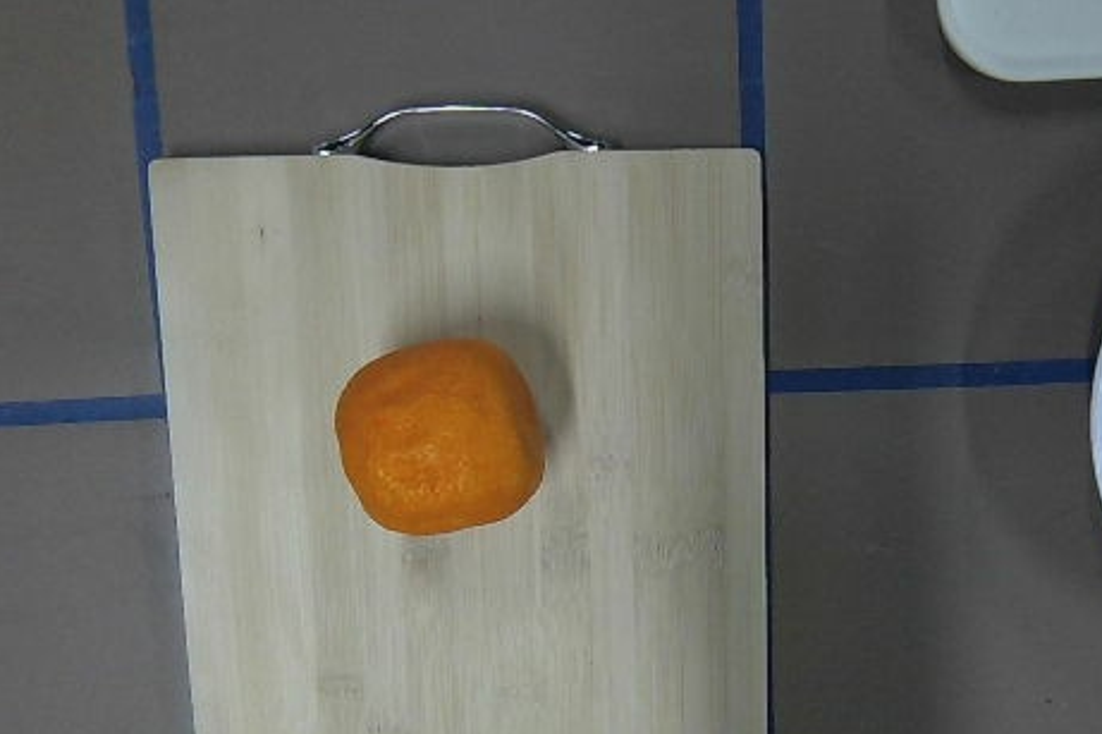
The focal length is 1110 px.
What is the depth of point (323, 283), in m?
0.438
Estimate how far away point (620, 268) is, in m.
0.441
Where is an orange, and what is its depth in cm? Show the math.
Position in the image: (438, 424)
Edges: (343, 457), (535, 416)
Span in pixels = √((535 - 343)² + (457 - 416)²) = 196 px
True span ≈ 7.0 cm
Distance from the camera = focal length · true span / span in pixels = 1110 · 7.0 / 196 = 39.6 cm
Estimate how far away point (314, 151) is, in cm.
43.6
